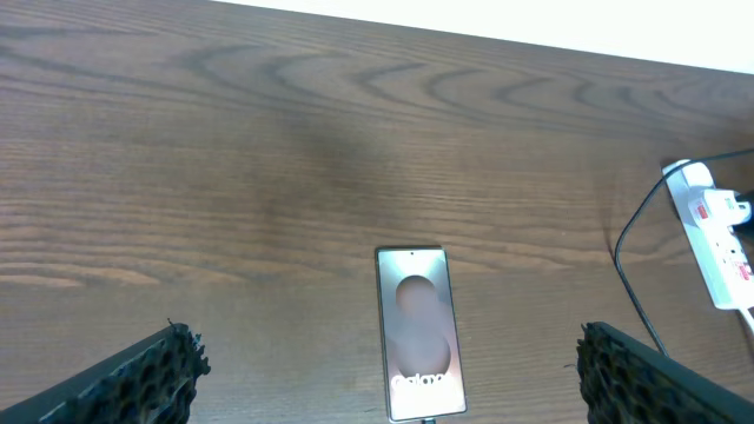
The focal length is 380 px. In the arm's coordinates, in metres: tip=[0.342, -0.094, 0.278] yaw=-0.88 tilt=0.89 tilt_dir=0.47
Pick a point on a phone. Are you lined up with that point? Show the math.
Phone: at (425, 392)
Going straight down, the gripper lands at: (297, 366)
Error right in the picture ~ 0.120 m
Error up in the picture ~ -0.023 m
Picture right, in the arm's axes = (cos(yaw), sin(yaw)) = (cos(-0.88), sin(-0.88)) = (0.637, -0.771)
Picture up, in the arm's axes = (-sin(yaw), cos(yaw)) = (0.771, 0.637)
Move = error right * picture right + error up * picture up = 0.120 * (0.637, -0.771) + (-0.023) * (0.771, 0.637) = (0.059, -0.107) m
Target = tip + move = (0.342, -0.094) + (0.059, -0.107) = (0.401, -0.201) m
Length of the move = sqrt(0.059**2 + (-0.107)**2) = 0.122 m
Lined up (within 0.02 m)? 0.122 >= 0.02, so no
